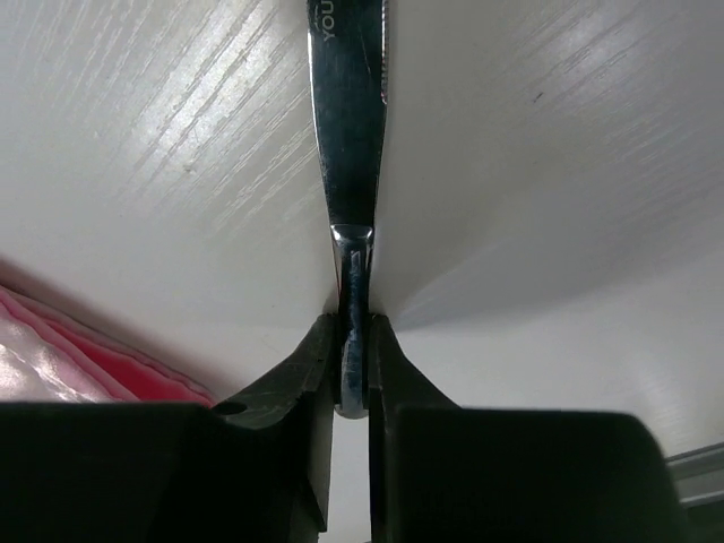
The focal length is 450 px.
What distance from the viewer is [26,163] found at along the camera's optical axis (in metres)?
0.113

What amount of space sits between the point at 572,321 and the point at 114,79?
0.477 ft

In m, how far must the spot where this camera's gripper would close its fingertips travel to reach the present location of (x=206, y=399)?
0.076

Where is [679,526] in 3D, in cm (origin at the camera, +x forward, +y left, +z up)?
(2.8, -2.0, -1.7)

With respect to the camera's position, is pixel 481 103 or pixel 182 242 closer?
pixel 481 103

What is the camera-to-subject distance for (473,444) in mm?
32

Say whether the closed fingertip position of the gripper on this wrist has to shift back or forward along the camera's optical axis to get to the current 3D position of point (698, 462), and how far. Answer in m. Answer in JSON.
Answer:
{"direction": "forward", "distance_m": 0.057}

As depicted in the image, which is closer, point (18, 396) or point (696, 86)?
point (696, 86)

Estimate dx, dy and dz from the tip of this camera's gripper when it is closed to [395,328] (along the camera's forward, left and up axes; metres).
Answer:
(0.001, -0.014, -0.001)

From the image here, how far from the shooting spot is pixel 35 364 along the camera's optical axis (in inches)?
6.02

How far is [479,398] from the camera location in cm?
17.8

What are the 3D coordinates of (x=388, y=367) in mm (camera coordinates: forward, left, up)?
(97, -4, -22)

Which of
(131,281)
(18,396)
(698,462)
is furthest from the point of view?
(698,462)

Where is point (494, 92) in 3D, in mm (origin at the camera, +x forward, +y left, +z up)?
(97, -27, 39)

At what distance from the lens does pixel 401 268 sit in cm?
13.3

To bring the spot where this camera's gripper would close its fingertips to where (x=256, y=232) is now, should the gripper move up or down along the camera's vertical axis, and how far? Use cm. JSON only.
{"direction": "up", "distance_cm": 2.9}

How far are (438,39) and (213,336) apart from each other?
12.0 centimetres

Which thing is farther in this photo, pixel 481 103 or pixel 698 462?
pixel 698 462

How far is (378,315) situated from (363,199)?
0.045 m

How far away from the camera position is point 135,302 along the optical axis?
0.147 m

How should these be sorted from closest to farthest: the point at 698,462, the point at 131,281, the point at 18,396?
the point at 131,281 < the point at 18,396 < the point at 698,462

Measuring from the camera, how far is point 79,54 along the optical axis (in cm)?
9.5

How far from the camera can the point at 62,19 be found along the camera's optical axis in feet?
0.296

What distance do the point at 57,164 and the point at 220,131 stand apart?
0.150 feet

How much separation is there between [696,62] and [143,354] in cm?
18.7

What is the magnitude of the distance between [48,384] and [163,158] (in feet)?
0.365

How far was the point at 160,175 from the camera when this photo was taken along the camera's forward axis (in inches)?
4.50
